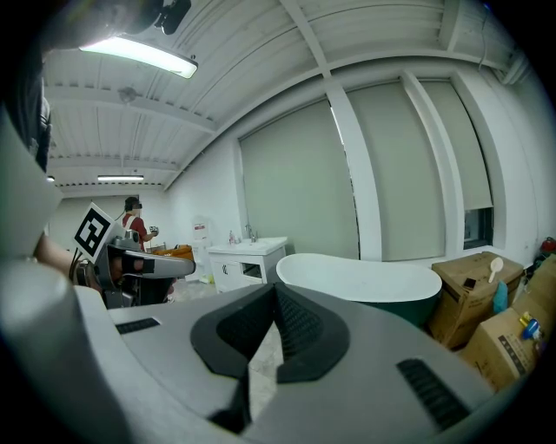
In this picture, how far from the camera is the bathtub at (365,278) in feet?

3.3

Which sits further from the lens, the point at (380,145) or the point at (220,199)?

point at (220,199)

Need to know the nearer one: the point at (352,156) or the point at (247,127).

point at (352,156)

